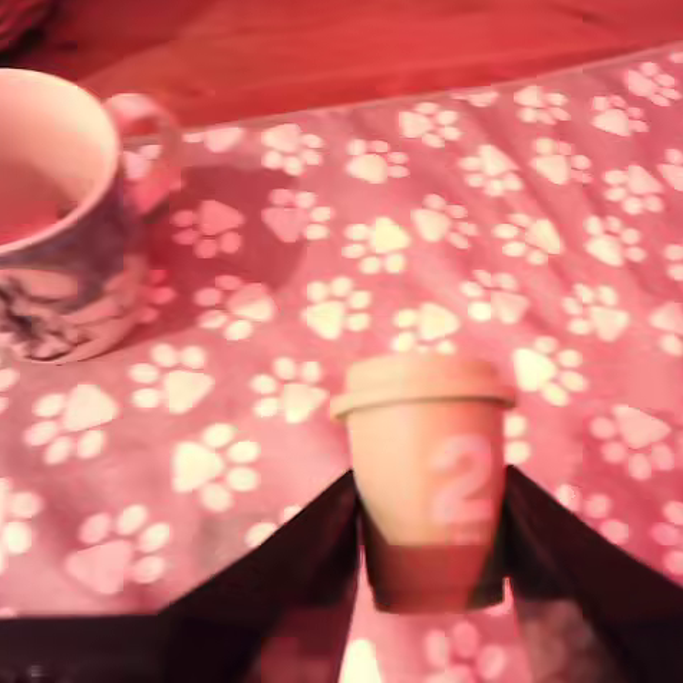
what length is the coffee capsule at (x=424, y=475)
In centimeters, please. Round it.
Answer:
4 centimetres.
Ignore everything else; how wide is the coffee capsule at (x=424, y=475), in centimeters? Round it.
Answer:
3 centimetres.
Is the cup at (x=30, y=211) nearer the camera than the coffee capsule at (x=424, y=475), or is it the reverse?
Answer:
The coffee capsule.
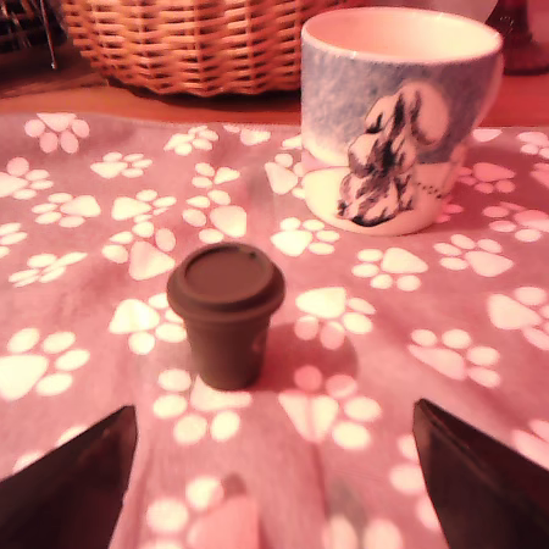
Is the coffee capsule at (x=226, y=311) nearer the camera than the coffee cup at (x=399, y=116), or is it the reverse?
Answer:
The coffee capsule.
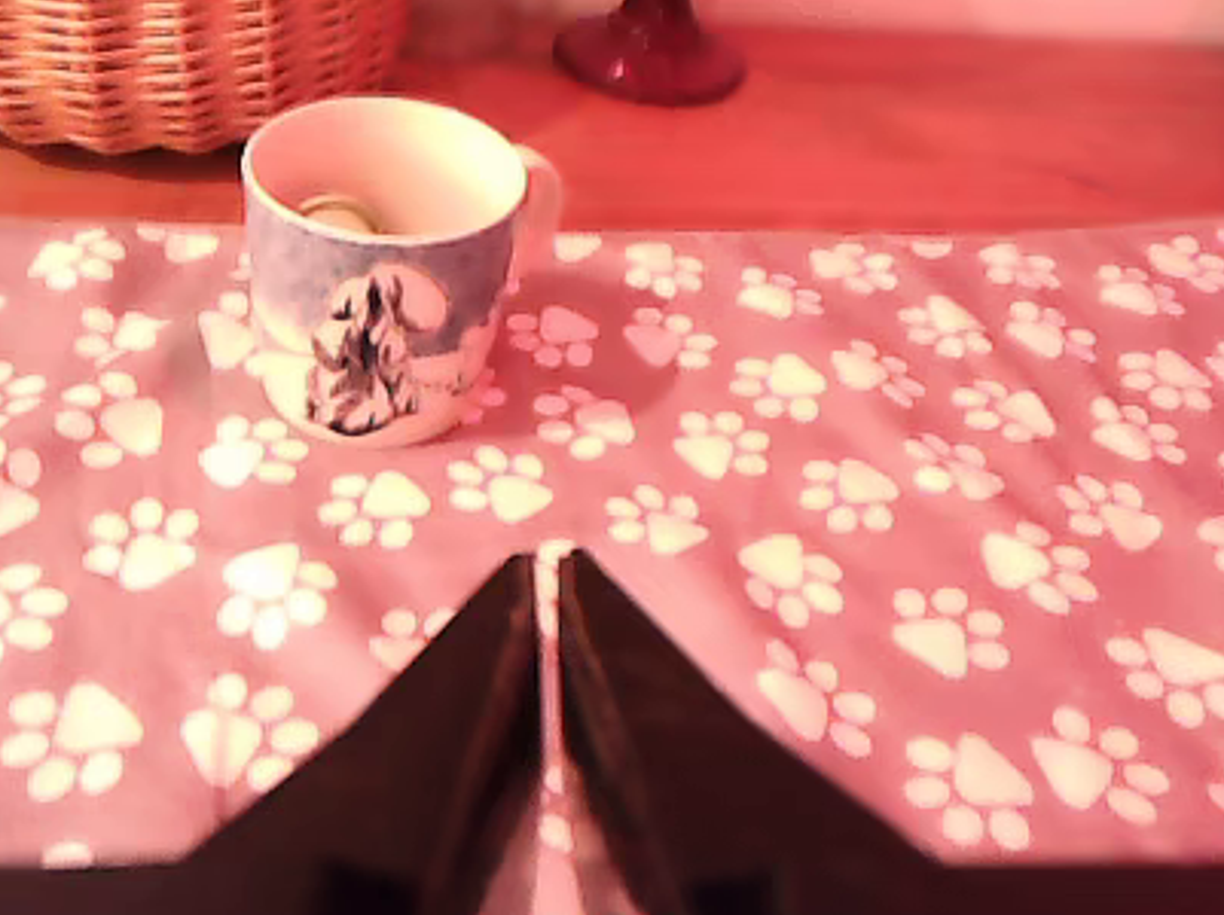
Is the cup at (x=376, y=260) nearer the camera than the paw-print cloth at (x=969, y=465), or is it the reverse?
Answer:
The cup.
